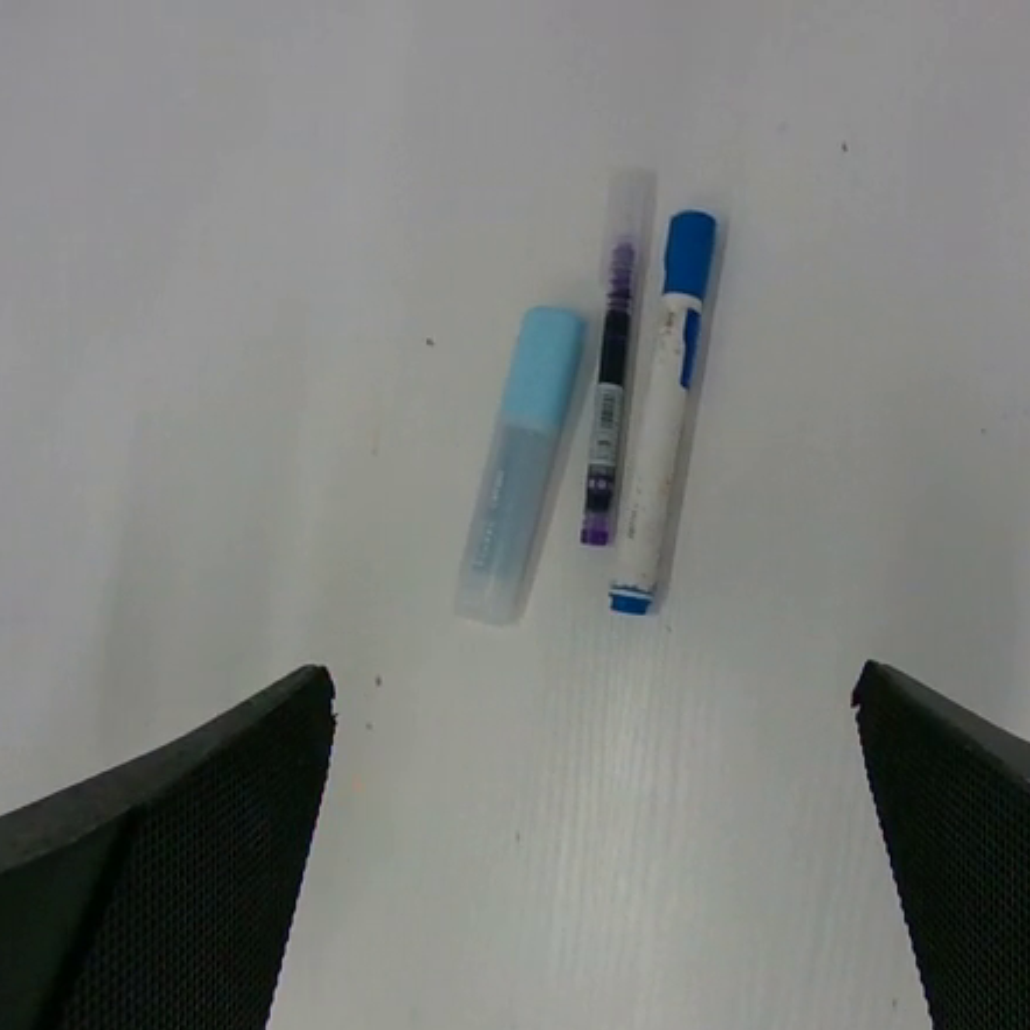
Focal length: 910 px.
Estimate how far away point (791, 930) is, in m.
0.29
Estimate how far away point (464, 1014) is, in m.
0.33
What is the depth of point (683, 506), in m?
0.32
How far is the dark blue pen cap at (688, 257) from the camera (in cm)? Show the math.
Physical span: about 3.0 cm
Edge pixels: (684, 293), (695, 209)
Span in pixels = sqrt((695 - 684)^2 + (293 - 209)^2) = 85 px
Depth = focal length * physical span / span in pixels = 910 * 3.0 / 85 = 32.1 cm
